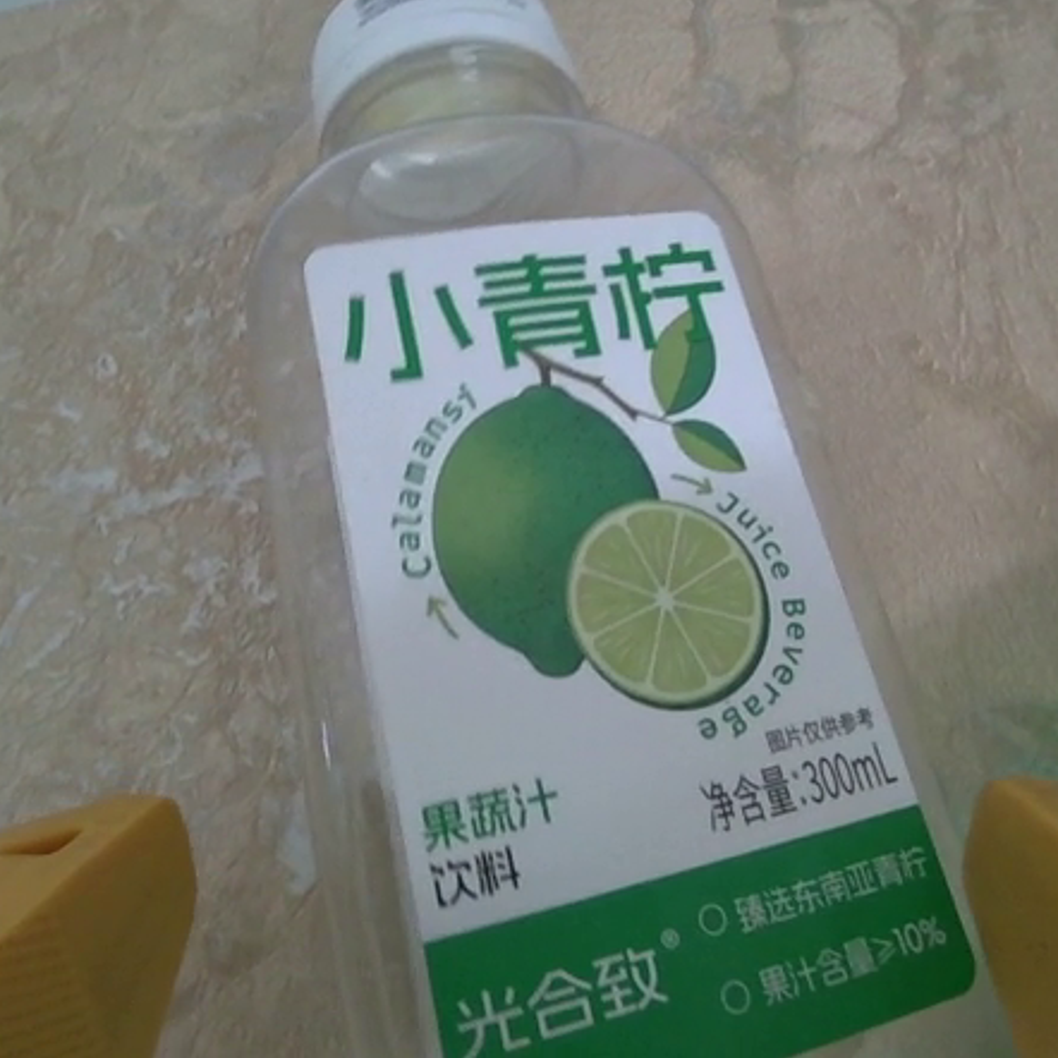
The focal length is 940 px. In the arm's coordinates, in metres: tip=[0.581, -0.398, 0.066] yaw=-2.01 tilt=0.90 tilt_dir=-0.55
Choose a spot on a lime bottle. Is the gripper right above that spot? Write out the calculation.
Lime bottle: at (549, 566)
Going straight down, the gripper lands at: (570, 827)
Gap right in the picture: about -0.003 m
Gap up in the picture: about 0.026 m
Picture right, in the arm's axes = (cos(yaw), sin(yaw)) = (cos(-2.01), sin(-2.01)) = (-0.425, -0.905)
Picture up, in the arm's axes = (-sin(yaw), cos(yaw)) = (0.905, -0.425)
Move = gap right * picture right + gap up * picture up = -0.003 * (-0.425, -0.905) + 0.026 * (0.905, -0.425) = (0.025, -0.008) m
New position = tip + move = (0.581, -0.398) + (0.025, -0.008) = (0.606, -0.406) m
Distance to move = sqrt(0.025^2 + (-0.008)^2) = 0.026 m
Lined up (within 0.02 m)? 0.026 >= 0.02, so no
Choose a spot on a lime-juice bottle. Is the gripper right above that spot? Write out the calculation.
Lime-juice bottle: at (621, 637)
Going straight down, the gripper lands at: (570, 827)
Gap right in the picture: about 0.004 m
Gap up in the picture: about 0.019 m
Picture right, in the arm's axes = (cos(yaw), sin(yaw)) = (cos(-2.01), sin(-2.01)) = (-0.425, -0.905)
Picture up, in the arm's axes = (-sin(yaw), cos(yaw)) = (0.905, -0.425)
Move = gap right * picture right + gap up * picture up = 0.004 * (-0.425, -0.905) + 0.019 * (0.905, -0.425) = (0.015, -0.012) m
New position = tip + move = (0.581, -0.398) + (0.015, -0.012) = (0.596, -0.410) m
Distance to move = sqrt(0.015^2 + (-0.012)^2) = 0.019 m
Lined up (within 0.02 m)? 0.019 < 0.02, so yes
